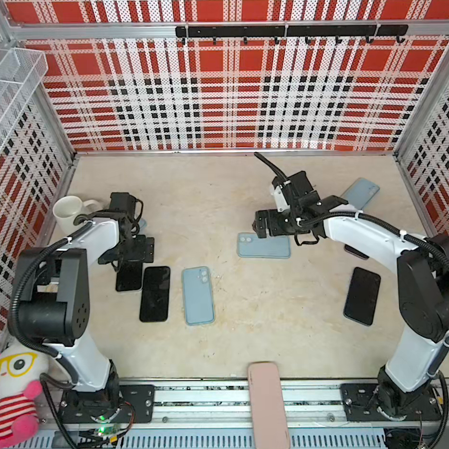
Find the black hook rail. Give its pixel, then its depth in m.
(367, 32), 0.897 m
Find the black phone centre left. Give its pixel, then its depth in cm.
(156, 279), 92.9 cm
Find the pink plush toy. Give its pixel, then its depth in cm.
(11, 405), 69.6 cm
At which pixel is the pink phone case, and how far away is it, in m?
(268, 412), 0.724 m
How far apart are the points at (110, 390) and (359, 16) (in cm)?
103.5
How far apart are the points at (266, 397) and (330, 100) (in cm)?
86.1
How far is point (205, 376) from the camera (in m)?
0.80
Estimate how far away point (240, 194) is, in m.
1.13
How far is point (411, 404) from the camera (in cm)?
68.1
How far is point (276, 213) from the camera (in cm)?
84.6
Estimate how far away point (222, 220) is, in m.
1.07
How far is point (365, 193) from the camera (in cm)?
112.1
